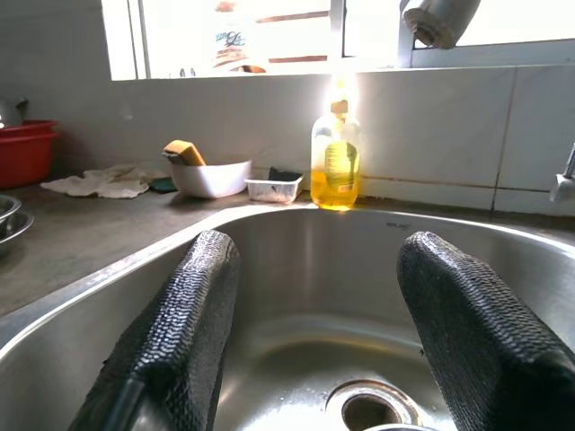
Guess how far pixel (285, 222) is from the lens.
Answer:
Approximately 51.1 cm
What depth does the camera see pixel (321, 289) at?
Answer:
Approximately 53.4 cm
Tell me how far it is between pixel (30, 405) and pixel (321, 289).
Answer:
Approximately 36.9 cm
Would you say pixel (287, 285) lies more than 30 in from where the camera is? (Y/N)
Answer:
N
